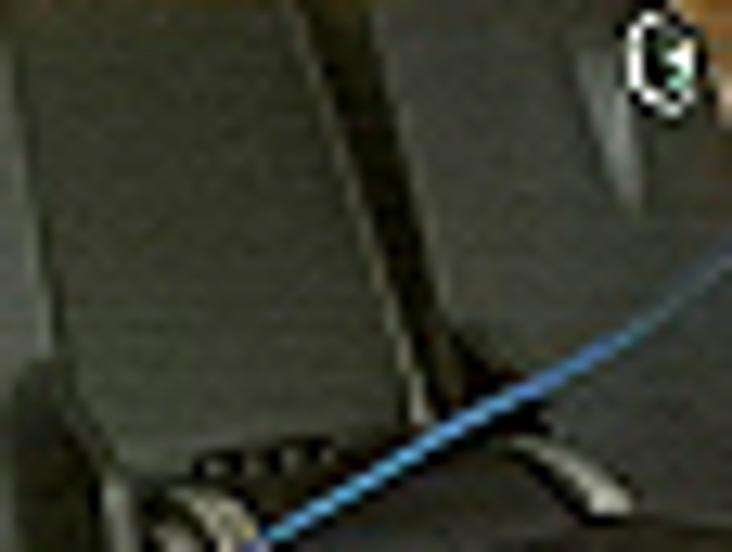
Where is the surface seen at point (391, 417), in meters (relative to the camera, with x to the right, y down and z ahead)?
(0.010, 0.067, 0.567)

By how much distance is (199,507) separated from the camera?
39.7cm

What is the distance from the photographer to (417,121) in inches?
23.23

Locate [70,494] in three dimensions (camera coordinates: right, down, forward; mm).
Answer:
(-107, 80, 415)

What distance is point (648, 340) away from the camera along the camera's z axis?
0.625 metres

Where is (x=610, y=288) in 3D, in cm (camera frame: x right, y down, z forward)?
(11.8, 0.7, 63.3)

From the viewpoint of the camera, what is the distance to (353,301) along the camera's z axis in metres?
0.578

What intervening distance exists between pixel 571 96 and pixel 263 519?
33.3 cm

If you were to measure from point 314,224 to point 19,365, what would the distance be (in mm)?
189

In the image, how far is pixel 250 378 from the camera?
0.530 metres

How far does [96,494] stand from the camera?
0.411 m

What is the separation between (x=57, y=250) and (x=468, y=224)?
20.3 centimetres

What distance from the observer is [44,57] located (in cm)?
52.8

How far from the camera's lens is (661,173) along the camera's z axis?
2.212 feet

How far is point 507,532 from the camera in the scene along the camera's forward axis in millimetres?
426
